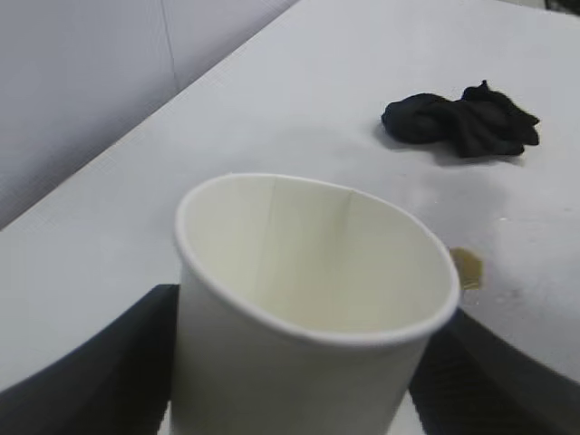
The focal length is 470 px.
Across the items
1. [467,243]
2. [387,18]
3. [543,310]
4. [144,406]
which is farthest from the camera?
[387,18]

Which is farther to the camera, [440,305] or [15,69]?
[15,69]

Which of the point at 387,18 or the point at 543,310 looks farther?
the point at 387,18

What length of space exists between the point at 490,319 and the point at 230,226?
0.744 feet

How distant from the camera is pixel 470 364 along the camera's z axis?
0.08 m

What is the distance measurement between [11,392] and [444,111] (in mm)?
368

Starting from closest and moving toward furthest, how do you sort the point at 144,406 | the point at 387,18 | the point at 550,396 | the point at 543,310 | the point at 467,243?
the point at 550,396 → the point at 144,406 → the point at 543,310 → the point at 467,243 → the point at 387,18

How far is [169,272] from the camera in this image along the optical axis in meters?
0.32

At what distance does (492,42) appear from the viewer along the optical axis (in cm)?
52.6

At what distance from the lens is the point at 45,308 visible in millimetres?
294

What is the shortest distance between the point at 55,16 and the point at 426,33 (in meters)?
0.39

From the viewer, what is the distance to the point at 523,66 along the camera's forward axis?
49.0cm

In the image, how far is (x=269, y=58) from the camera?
502 millimetres

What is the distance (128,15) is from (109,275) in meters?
0.22

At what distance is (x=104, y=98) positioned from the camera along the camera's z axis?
406 mm

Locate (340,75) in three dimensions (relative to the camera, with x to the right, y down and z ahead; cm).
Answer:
(4.6, -13.3, 48.0)

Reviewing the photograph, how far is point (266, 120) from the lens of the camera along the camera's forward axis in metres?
0.43

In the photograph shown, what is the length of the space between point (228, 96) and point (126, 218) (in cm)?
16.9

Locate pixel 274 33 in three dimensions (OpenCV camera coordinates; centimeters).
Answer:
(-2.5, -19.9, 54.1)

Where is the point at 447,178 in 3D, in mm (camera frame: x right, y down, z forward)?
(122, -22, 378)

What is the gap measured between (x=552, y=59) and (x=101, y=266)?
0.48 metres

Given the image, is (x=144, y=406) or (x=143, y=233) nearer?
(x=144, y=406)

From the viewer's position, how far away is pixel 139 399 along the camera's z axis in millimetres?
92
